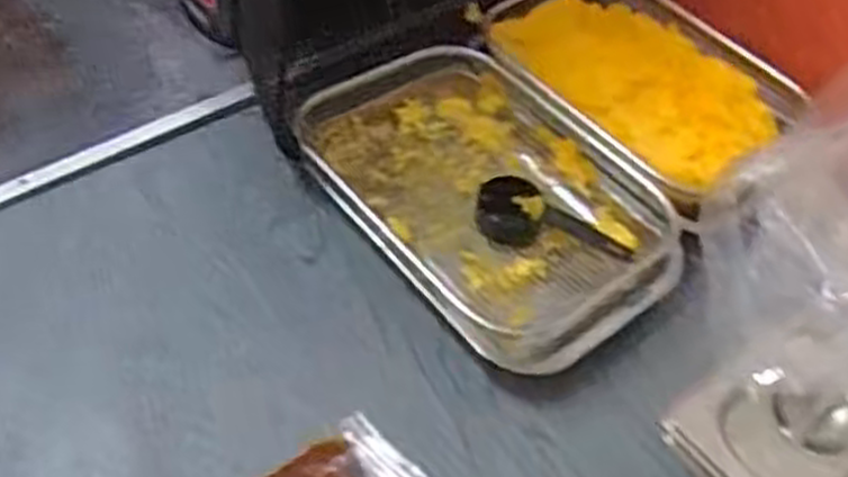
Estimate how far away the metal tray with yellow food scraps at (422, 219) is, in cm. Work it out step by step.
Endpoints: (365, 71), (621, 330)
Real size ≈ 30.2 cm
Size in pixels = √((621 − 365)² + (330 − 71)²) = 364 px
Focal length ≈ 900 px
Distance from the camera = focal length × real size ÷ size in pixels = 900 × 30.2 ÷ 364 = 74.7 cm
